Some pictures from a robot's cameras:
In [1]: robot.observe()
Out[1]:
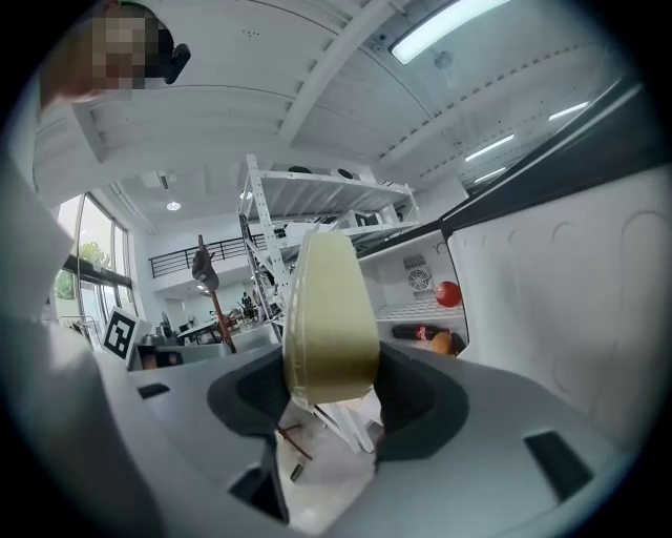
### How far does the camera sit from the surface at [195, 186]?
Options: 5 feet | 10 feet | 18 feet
10 feet

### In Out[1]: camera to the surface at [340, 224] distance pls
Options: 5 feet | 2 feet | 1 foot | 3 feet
5 feet

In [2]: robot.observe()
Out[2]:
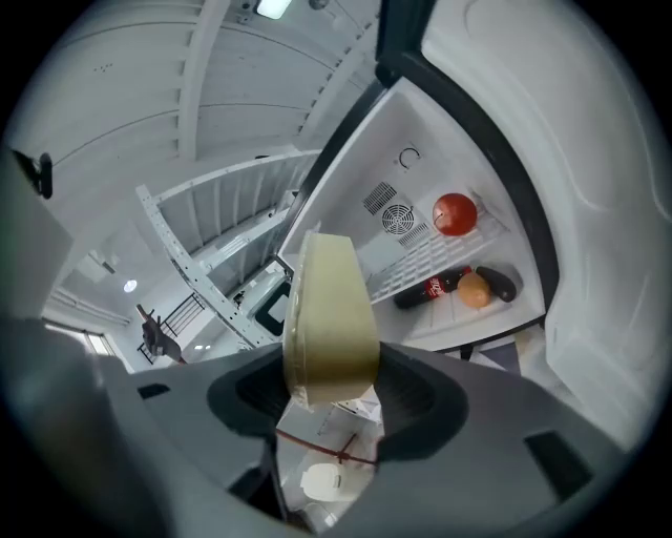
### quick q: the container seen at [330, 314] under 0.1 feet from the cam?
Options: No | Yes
No

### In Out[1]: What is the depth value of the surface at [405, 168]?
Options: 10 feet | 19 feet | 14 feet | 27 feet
10 feet

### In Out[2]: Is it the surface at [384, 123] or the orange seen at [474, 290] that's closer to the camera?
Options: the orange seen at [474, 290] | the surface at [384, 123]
the surface at [384, 123]

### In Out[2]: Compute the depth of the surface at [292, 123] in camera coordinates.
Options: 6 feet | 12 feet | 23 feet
6 feet

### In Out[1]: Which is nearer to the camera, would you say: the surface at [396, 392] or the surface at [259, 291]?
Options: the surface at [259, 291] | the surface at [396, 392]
the surface at [396, 392]

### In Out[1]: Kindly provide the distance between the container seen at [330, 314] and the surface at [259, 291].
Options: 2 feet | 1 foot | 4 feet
4 feet

